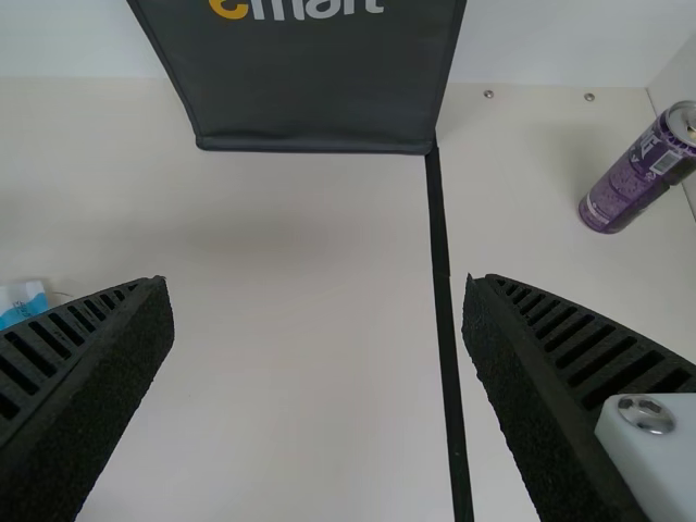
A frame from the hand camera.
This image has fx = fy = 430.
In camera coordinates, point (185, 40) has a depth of 40.2 centimeters.
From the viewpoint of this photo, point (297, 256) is 47.8 centimeters away.
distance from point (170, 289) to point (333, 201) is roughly 20.8 centimeters
